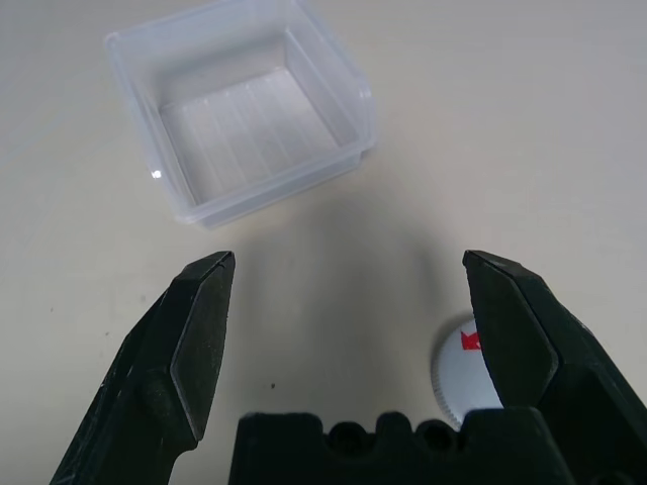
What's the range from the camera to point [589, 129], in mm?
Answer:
225 millimetres.
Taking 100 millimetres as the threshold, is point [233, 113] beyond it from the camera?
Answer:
Yes.
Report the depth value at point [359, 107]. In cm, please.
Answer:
21.8 centimetres.
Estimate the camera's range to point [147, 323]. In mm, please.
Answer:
86 millimetres.
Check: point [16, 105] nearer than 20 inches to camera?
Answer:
Yes.
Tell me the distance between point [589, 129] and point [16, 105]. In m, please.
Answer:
0.344 metres.
